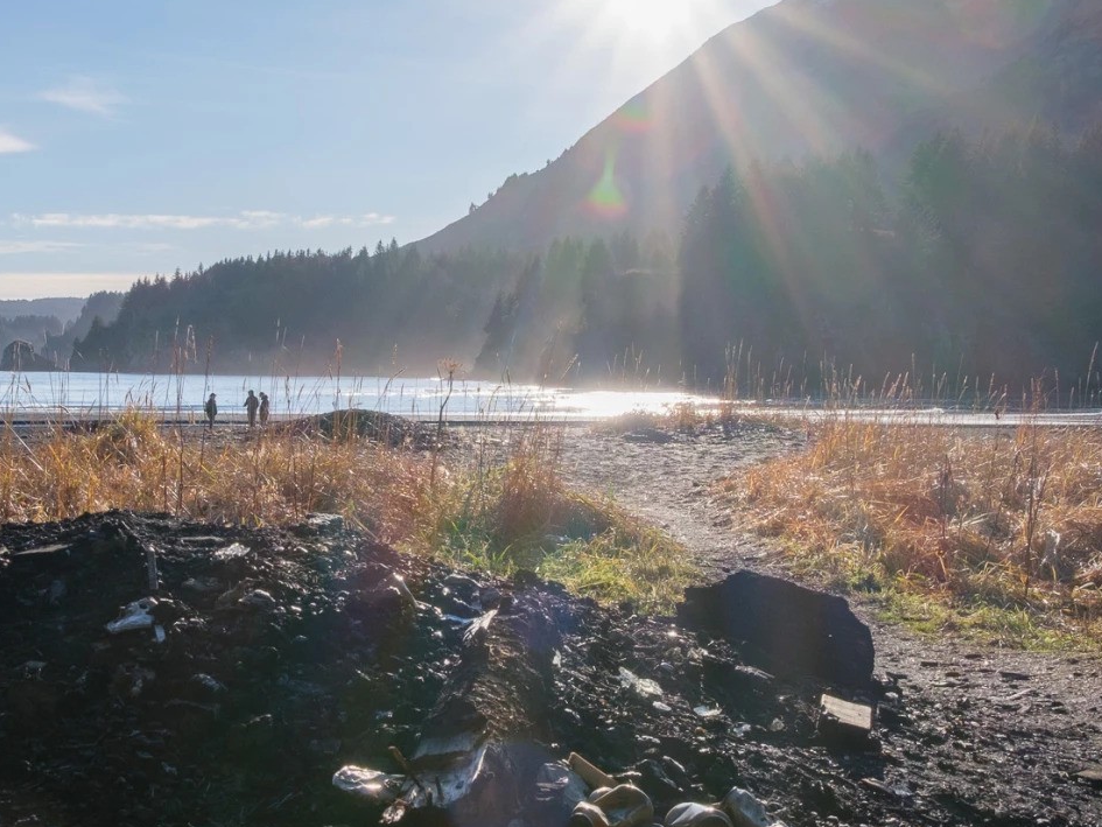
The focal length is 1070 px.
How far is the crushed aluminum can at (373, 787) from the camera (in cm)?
299.0
